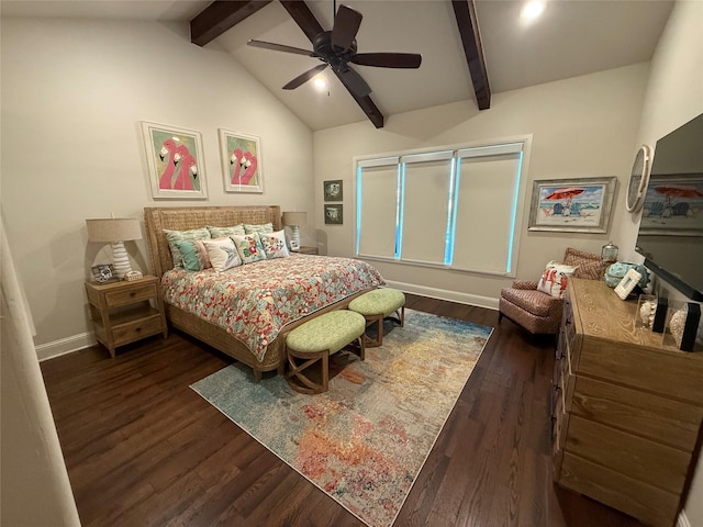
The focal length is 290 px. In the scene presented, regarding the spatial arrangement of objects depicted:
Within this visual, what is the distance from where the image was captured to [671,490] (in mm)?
1221

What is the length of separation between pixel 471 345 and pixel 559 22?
2.97 metres

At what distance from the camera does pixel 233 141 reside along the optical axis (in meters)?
3.78

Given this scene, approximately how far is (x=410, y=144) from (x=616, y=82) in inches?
84.9

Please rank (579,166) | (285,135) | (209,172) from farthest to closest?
(285,135)
(209,172)
(579,166)

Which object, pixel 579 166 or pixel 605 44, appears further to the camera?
pixel 579 166

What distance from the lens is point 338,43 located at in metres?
2.04

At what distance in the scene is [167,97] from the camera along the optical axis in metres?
3.16

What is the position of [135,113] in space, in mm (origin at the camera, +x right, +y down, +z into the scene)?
(-2213, -1537, 2938)

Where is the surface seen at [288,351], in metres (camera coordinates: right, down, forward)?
(-0.49, 0.68, 2.21)

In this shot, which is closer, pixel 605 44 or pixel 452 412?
pixel 452 412

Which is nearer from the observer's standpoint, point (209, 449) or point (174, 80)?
point (209, 449)

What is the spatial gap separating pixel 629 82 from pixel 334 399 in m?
3.87

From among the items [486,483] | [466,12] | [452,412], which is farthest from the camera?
[466,12]

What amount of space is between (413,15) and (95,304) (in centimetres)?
400

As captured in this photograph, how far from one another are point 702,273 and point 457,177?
292cm

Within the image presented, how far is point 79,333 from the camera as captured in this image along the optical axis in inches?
109

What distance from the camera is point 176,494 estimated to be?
4.67 ft

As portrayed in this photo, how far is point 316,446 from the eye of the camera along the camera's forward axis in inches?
66.4

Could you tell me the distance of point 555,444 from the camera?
159cm

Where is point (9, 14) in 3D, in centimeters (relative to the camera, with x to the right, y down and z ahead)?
(-265, -193, 222)

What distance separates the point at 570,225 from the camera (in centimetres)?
313

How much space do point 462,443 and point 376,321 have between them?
4.39ft
